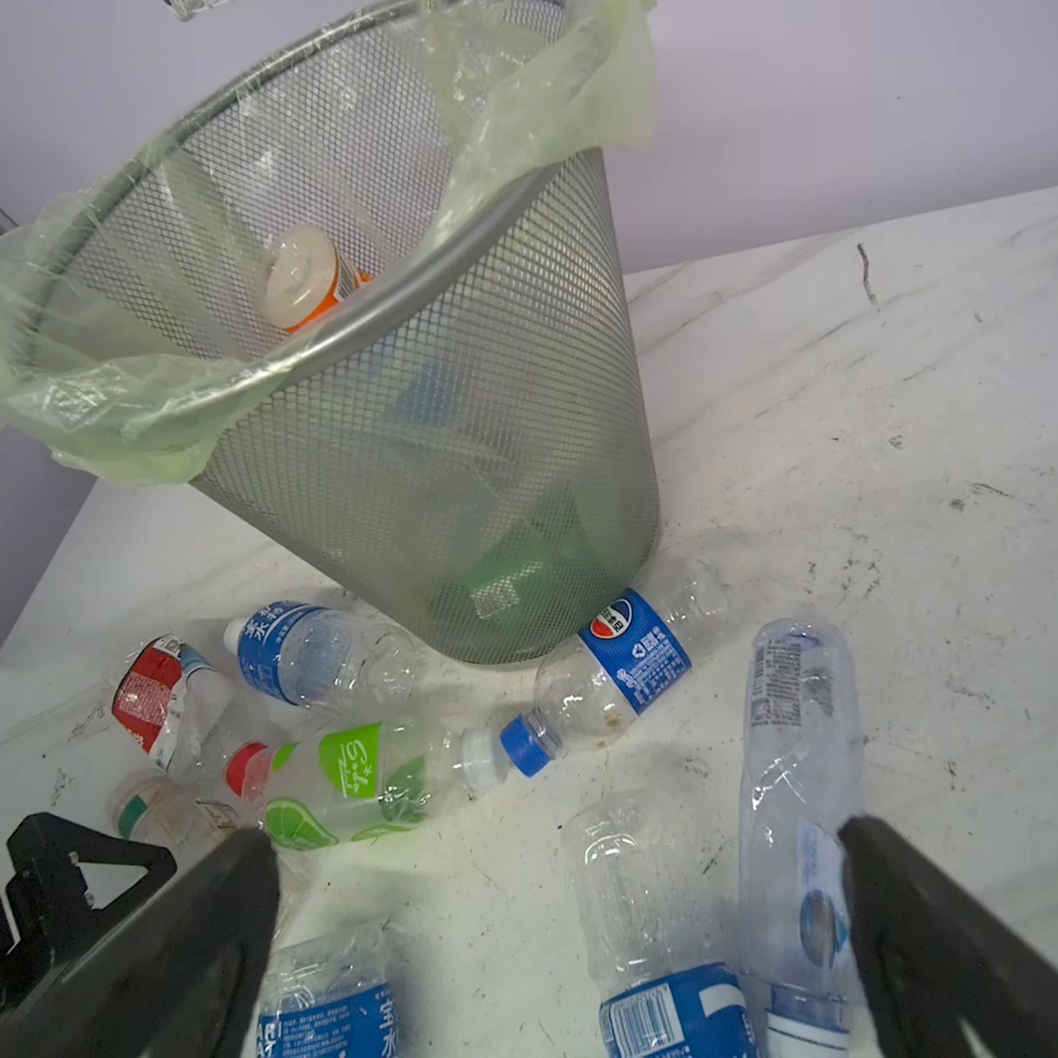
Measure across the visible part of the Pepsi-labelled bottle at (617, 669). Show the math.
Real span ≈ 5.3 cm
Opposite edges: (580, 632), (650, 703)
Span in pixels = √((650 − 580)² + (703 − 632)²) = 100 px
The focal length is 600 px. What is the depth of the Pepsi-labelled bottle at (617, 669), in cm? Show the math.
Distance from the camera = focal length × real span / span in pixels = 600 × 5.3 / 100 = 31.8 cm
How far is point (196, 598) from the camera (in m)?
0.543
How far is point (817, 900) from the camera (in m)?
0.271
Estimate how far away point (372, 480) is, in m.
0.219
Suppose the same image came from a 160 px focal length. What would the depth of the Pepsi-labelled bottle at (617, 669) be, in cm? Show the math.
Distance from the camera = focal length × real span / span in pixels = 160 × 5.3 / 100 = 8.5 cm
